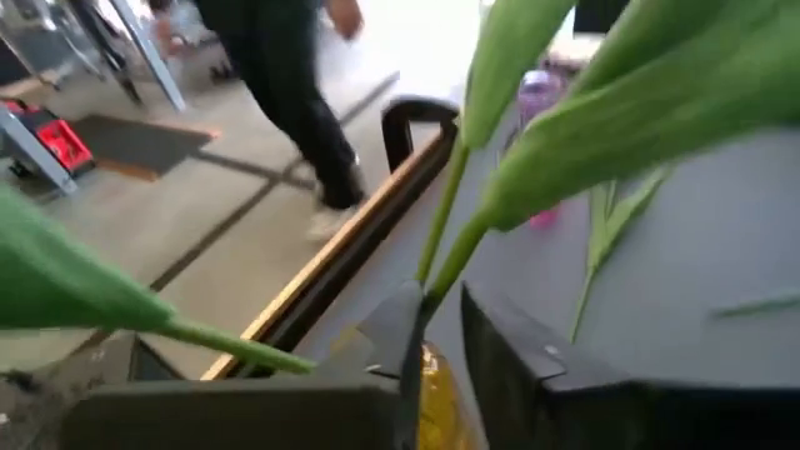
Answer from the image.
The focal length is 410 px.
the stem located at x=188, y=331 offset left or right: 57 millimetres to the left
